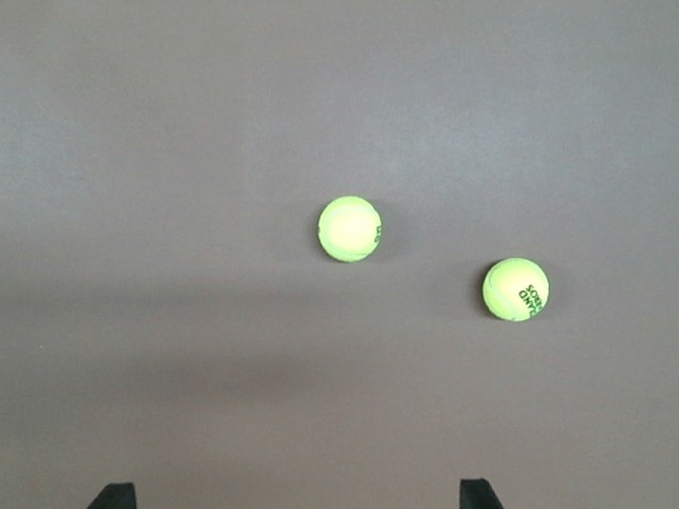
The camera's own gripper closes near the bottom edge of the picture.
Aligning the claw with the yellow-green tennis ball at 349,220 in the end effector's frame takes 2.9 centimeters to the right and 8.4 centimeters up.
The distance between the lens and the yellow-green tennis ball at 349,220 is 56.3 centimeters.
